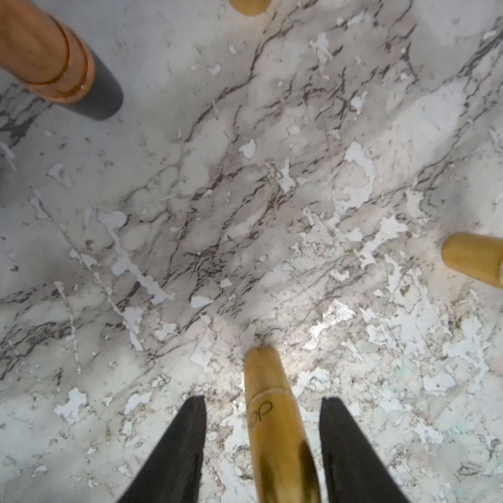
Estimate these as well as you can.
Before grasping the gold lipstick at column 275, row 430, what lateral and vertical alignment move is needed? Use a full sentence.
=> Aiming the tool tip at the gold lipstick at column 275, row 430 without moving forward requires 0.5 centimetres to the right and 0.4 centimetres down.
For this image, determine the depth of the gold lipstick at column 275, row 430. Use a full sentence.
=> In this image, the depth of the gold lipstick at column 275, row 430 is roughly 9.3 centimetres.
